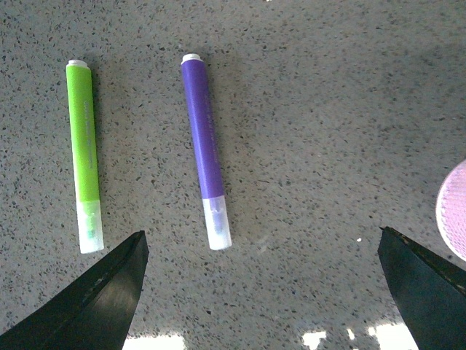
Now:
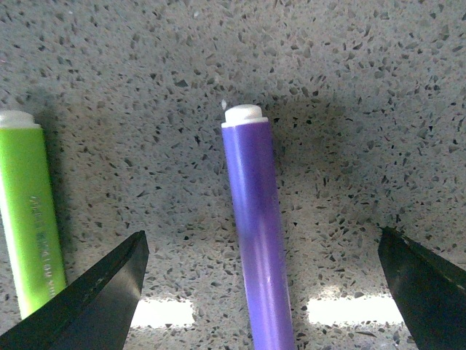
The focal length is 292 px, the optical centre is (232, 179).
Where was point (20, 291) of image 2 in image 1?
[76, 150]
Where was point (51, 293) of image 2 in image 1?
[90, 156]
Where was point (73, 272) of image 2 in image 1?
[101, 151]
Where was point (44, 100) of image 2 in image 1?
[92, 58]
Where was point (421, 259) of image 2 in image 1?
on the gripper
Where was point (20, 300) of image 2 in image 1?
[75, 156]
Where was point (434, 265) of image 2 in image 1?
on the gripper
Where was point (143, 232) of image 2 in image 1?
on the gripper
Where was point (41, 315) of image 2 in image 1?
on the gripper
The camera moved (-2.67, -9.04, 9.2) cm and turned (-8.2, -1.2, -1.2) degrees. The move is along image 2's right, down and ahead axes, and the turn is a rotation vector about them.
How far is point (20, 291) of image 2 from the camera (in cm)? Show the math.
Match in image 1: (76, 150)
Lens distortion: small
Without the rotation = (76, 150) rotated by (8.2, 1.2, 1.2) degrees = (81, 104)
Shift in y = 104 - 291 = -187 px
Pixels from centre = 104 - 179 = -75 px
Depth = (focal length × move down - pixels from centre × move ahead) / shift = (292 × (-9.04) - (-75) × 9.2) / (-187) = (-2639.68 - (-690)) / (-187) = -1949.68 / (-187) = 10.4 cm
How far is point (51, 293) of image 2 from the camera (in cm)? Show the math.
Match in image 1: (90, 156)
Lens distortion: small
Without the rotation = (90, 156) rotated by (8.2, 1.2, 1.2) degrees = (95, 111)
Shift in y = 111 - 293 = -182 px
Pixels from centre = 111 - 179 = -68 px
Depth = (focal length × move down - pixels from centre × move ahead) / shift = (292 × (-9.04) - (-68) × 9.2) / (-182) = (-2639.68 - (-625.6)) / (-182) = -2014.08 / (-182) = 11.1 cm
